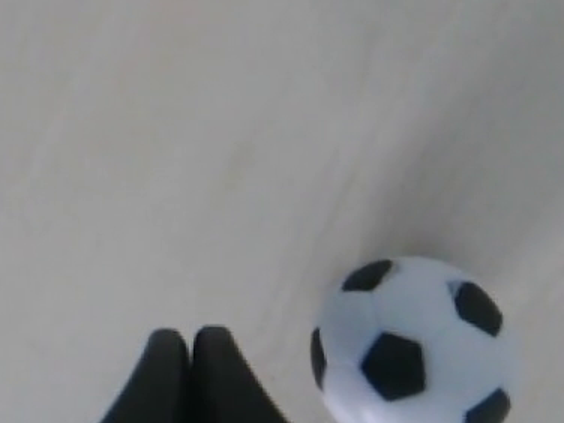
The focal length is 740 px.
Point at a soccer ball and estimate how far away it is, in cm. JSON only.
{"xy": [413, 357], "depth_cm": 11.7}
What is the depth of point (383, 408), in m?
0.118
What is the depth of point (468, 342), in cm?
11.7
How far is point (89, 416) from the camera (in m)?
0.161
